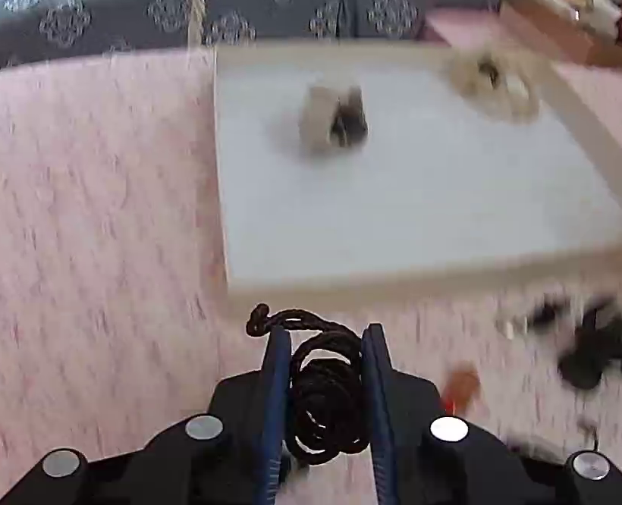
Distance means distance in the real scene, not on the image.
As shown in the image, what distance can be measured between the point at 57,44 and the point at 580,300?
0.75m

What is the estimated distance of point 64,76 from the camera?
380 millimetres

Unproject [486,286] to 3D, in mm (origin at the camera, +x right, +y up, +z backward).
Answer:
(104, -21, -264)

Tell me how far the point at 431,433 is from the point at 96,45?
2.451 ft

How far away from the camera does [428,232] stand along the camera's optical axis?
0.972ft

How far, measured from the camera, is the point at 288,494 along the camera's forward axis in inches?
7.65

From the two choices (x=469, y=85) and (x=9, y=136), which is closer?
(x=9, y=136)

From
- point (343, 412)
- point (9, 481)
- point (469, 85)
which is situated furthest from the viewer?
point (469, 85)

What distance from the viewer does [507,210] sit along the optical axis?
1.036ft

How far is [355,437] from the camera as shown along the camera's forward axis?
11.3cm

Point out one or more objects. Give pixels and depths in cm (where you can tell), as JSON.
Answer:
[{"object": "white tray", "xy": [439, 243], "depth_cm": 29.2}, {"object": "coiled black cord necklace", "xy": [321, 397]}, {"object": "pale bracelet", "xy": [316, 117]}]

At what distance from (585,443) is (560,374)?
4.5 centimetres

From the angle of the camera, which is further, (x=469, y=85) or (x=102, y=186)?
(x=469, y=85)

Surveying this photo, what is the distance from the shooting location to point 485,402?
22.8 centimetres

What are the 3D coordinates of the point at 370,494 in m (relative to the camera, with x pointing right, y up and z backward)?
(0.027, -0.113, -0.197)

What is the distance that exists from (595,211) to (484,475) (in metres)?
0.34

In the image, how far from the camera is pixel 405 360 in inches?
9.52

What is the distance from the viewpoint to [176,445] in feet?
0.24
